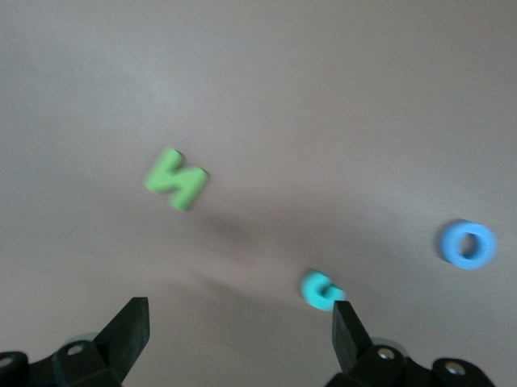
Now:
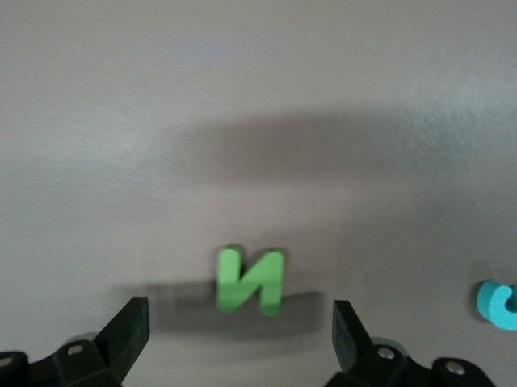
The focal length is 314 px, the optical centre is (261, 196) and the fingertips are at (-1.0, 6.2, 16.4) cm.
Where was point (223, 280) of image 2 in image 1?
[157, 166]
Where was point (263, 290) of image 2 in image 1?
[182, 191]
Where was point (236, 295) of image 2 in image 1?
[160, 181]
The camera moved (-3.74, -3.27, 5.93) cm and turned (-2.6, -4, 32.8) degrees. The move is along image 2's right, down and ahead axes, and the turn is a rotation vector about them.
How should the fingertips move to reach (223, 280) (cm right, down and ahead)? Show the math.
Match in image 1: (157, 166)
Lens distortion: small
With the camera's turn undone = (157, 166) rotated by (2.6, 4, -32.8) degrees = (176, 207)
Parallax in y = 207 - 280 = -73 px
Pixels from centre = 207 - 196 = 11 px
Depth = (focal length * move down - pixels from centre * move ahead) / parallax = (314 * (-3.27) - 11 * 5.93) / (-73) = (-1026.78 - 65.23) / (-73) = -1092.01 / (-73) = 15.0 cm
Right of the camera = (x - centre x) * depth / focal length = (223 - 261) * 15.0 / 314 = -1.8 cm
Down from the camera = (y - centre y) * depth / focal length = (280 - 196) * 15.0 / 314 = 4.0 cm
From the fingertips = (right, down, depth) - fingertips = (-1.8, 4.0, 15.0) - (-1.0, 6.2, 16.4) = (-0.8, -2.2, -1.4) cm
Is that point where the fingertips would close? no
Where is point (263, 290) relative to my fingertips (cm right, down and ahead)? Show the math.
Match in image 1: (182, 191)
Lens distortion: small
With the camera's turn undone = (182, 191) rotated by (2.6, 4, -32.8) degrees = (210, 215)
Parallax in y = 215 - 290 = -75 px
Pixels from centre = 215 - 196 = 19 px
Depth = (focal length * move down - pixels from centre * move ahead) / parallax = (314 * (-3.27) - 19 * 5.93) / (-75) = (-1026.78 - 112.67) / (-75) = -1139.45 / (-75) = 15.2 cm
Right of the camera = (x - centre x) * depth / focal length = (263 - 261) * 15.2 / 314 = 0.1 cm
Down from the camera = (y - centre y) * depth / focal length = (290 - 196) * 15.2 / 314 = 4.6 cm
From the fingertips = (right, down, depth) - fingertips = (0.1, 4.6, 15.2) - (-1.0, 6.2, 16.4) = (1.1, -1.6, -1.2) cm
Is that point where the fingertips would close? maybe
